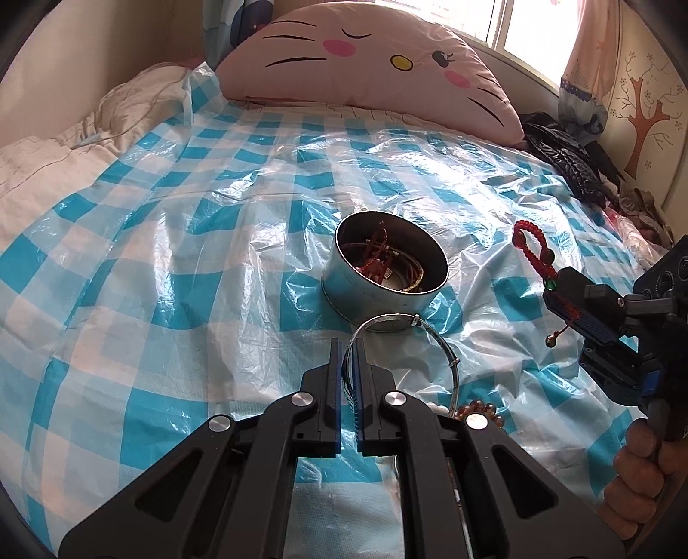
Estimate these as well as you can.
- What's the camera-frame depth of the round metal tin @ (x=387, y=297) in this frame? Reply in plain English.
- 17.8 centimetres from the camera.
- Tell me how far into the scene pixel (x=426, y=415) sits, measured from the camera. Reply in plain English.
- Roughly 7.3 centimetres.
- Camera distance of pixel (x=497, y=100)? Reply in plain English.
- Roughly 65.5 centimetres from the viewpoint.
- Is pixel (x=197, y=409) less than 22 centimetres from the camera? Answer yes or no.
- Yes.
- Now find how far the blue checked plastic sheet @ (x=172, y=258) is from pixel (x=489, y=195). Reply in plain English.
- My estimate is 46.9 centimetres.
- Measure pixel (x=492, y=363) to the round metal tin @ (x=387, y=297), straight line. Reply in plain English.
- About 11.6 centimetres apart.
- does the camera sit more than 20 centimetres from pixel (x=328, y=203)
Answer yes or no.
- Yes.
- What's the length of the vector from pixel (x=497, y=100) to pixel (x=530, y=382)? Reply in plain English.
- Close to 94.9 centimetres.
